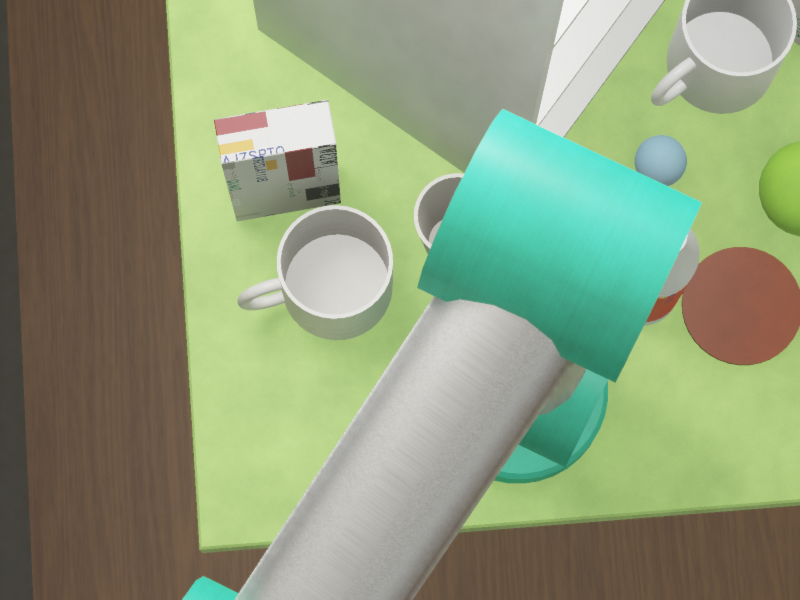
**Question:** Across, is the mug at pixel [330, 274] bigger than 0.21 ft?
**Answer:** Yes.

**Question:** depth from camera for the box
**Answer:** 5.5 ft.

